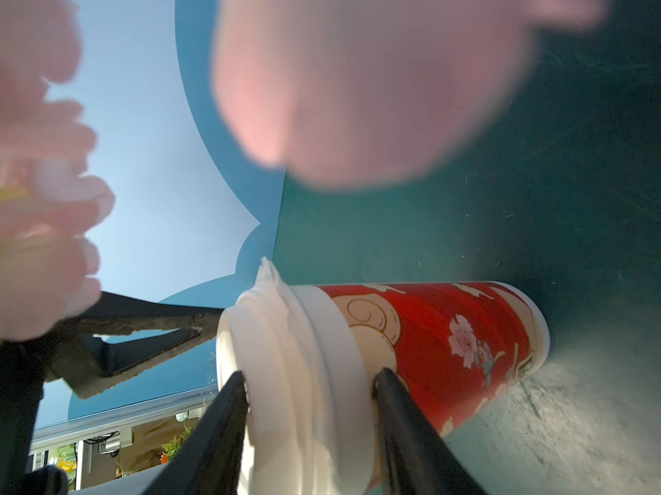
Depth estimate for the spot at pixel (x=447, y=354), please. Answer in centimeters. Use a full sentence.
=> The spot at pixel (x=447, y=354) has a depth from the camera of 12.2 cm.
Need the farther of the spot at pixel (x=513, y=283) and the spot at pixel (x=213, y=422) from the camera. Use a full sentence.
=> Comparing the spot at pixel (x=213, y=422) and the spot at pixel (x=513, y=283), the more distant object is the spot at pixel (x=513, y=283).
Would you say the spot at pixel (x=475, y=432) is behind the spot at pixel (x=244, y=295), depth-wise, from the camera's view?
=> Yep.
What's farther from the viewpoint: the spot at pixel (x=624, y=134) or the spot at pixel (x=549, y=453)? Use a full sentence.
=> Between the spot at pixel (x=624, y=134) and the spot at pixel (x=549, y=453), the object deeper in the scene is the spot at pixel (x=549, y=453).
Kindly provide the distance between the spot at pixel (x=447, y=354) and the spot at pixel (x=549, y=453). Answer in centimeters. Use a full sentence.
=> The real-world distance between the spot at pixel (x=447, y=354) and the spot at pixel (x=549, y=453) is approximately 13.2 cm.
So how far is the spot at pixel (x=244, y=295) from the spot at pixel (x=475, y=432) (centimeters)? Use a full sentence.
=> Measured point to point, the spot at pixel (x=244, y=295) and the spot at pixel (x=475, y=432) are 21.8 cm apart.
